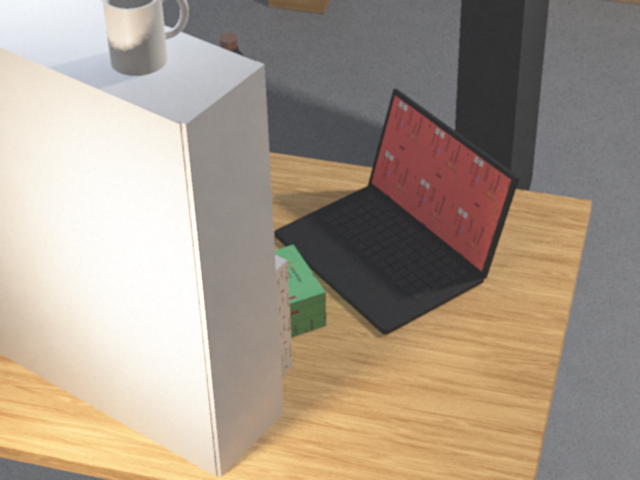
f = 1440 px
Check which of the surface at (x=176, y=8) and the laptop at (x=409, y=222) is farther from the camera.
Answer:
The surface at (x=176, y=8).
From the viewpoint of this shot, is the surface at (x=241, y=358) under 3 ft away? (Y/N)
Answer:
N.
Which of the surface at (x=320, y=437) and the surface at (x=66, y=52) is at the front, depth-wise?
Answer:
The surface at (x=66, y=52).
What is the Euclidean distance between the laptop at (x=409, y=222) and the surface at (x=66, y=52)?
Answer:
2.8 ft.
